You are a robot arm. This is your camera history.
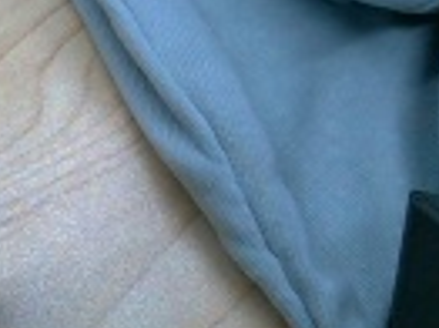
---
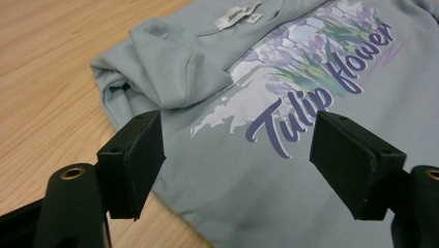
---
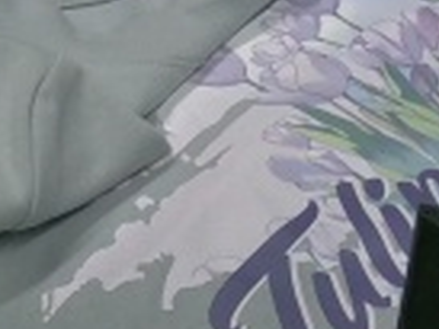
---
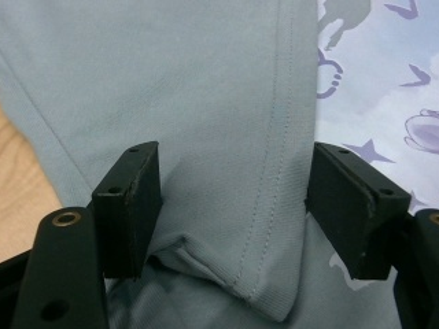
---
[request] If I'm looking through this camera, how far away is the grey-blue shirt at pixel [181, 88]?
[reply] 11.4 centimetres
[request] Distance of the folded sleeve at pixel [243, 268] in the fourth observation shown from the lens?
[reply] 8.5 centimetres
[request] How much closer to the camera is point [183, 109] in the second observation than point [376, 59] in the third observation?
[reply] 5.0 centimetres
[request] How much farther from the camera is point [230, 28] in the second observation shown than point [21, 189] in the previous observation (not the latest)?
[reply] 5.9 centimetres
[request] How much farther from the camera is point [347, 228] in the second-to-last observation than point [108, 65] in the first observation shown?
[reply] 6.1 centimetres
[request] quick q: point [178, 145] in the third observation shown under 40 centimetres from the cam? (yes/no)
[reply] yes
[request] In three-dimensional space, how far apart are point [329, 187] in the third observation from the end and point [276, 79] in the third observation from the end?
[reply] 9.5 centimetres
